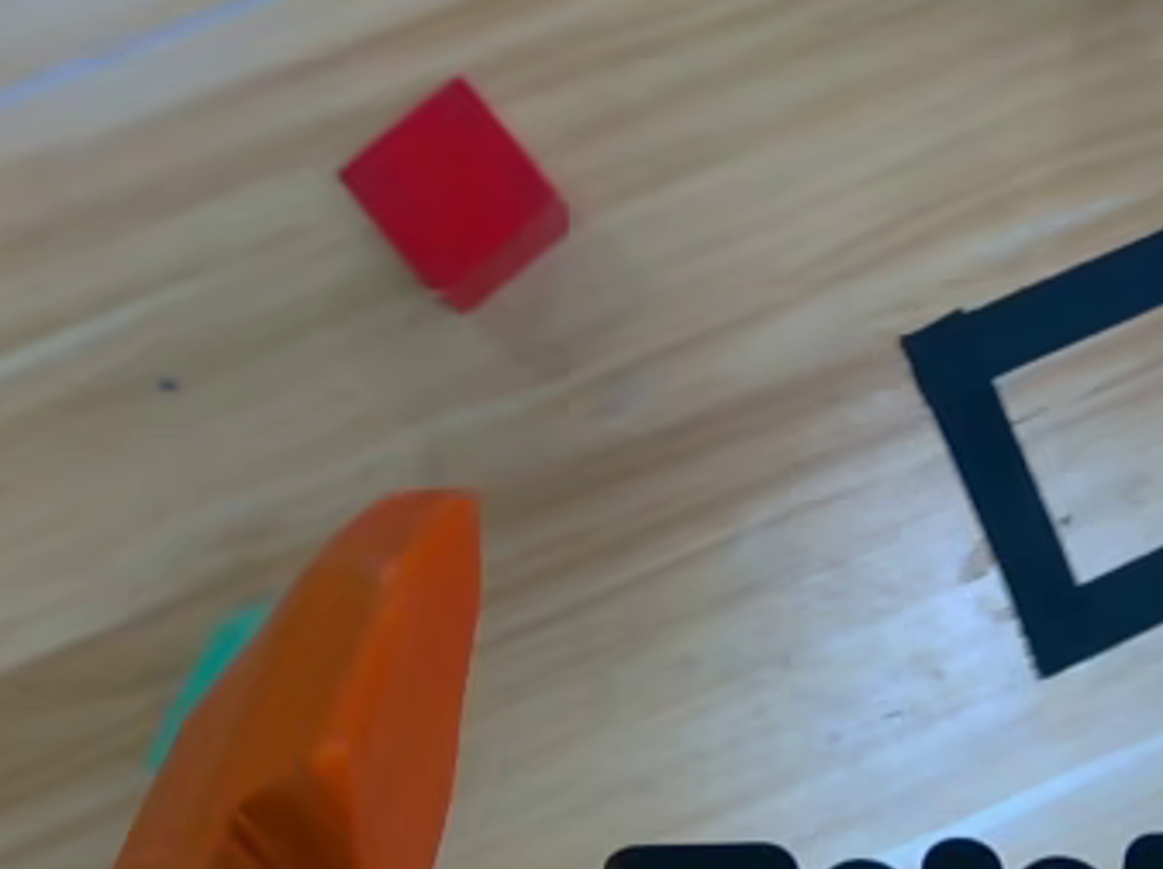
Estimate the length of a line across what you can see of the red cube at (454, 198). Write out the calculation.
Actual span ≈ 3.9 cm
Opposite edges: (395, 247), (521, 145)
Apparent span = √((521 - 395)² + (247 - 145)²) = 162 px
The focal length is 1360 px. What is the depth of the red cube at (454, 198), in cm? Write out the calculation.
Distance from the camera = focal length × actual span / apparent span = 1360 × 3.9 / 162 = 32.7 cm
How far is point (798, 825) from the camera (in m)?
0.374
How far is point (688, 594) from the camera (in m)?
0.373
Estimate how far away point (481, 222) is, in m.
0.331
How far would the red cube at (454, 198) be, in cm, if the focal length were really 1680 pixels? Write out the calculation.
Distance from the camera = focal length × actual span / apparent span = 1680 × 3.9 / 162 = 40.4 cm
